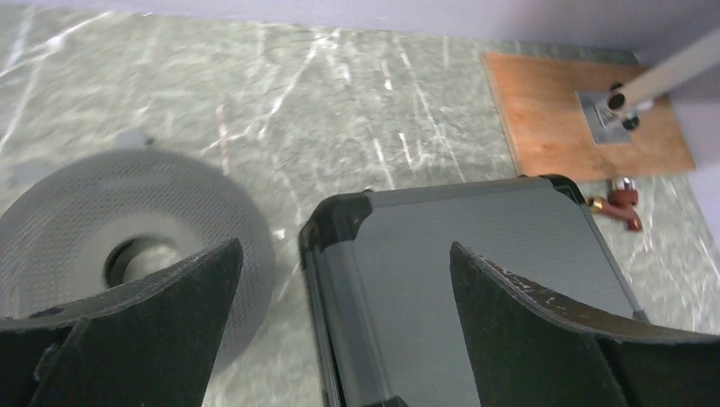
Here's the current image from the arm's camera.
**Question:** What distance is the spot at x=109, y=203 from the camera at, in inches?
**Answer:** 11.2 inches

**Question:** What's the depth of the spot at x=165, y=298 in this frame, in inches?
**Answer:** 3.6 inches

**Question:** So how far away from us is the spot at x=107, y=158 in this picture, in inches?
**Answer:** 11.5 inches

**Question:** Distance, the spot at x=316, y=201 to the spot at x=327, y=158, in inches?
**Answer:** 2.2 inches

**Question:** Give the depth of the spot at x=316, y=201 relative to the camera. Measure in inches.
**Answer:** 16.4 inches

